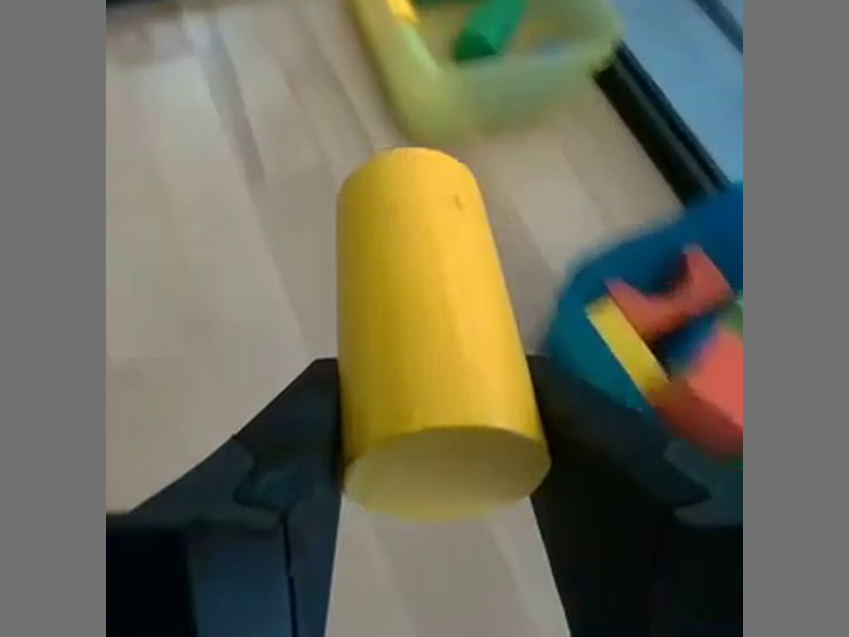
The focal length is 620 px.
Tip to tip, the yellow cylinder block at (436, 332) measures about 64 millimeters.
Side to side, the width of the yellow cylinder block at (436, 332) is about 28 millimeters.
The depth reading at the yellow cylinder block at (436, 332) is 88 millimeters.
